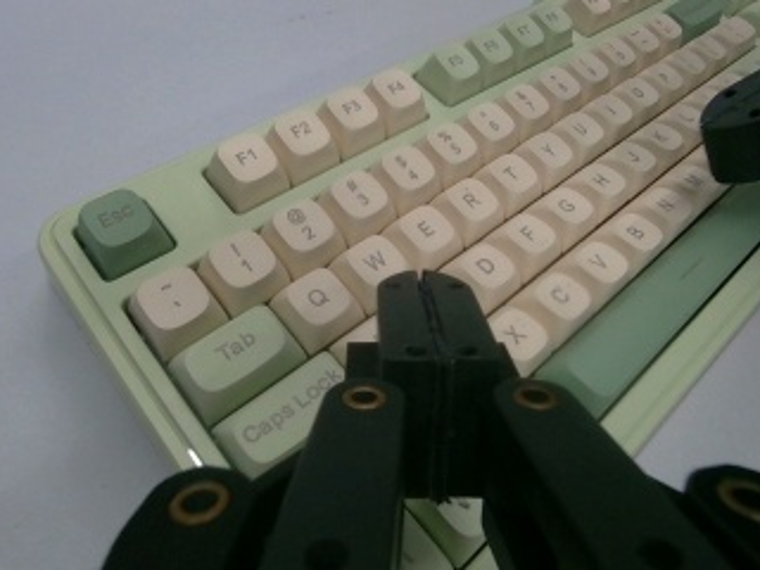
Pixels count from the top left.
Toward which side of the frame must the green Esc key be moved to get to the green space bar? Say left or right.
right

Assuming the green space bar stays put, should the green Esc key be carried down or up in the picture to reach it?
down

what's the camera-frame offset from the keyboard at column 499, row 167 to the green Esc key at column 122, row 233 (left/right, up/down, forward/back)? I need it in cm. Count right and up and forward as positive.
-10.2, -2.4, -3.5

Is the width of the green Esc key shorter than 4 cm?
yes

